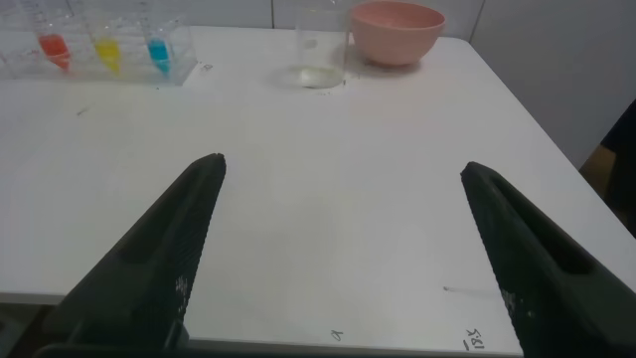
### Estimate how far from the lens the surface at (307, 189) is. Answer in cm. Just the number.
31.5

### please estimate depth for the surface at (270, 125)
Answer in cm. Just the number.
39.4

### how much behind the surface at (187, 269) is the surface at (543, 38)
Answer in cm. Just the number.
54.9

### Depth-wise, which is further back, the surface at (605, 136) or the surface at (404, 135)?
surface at (605, 136)

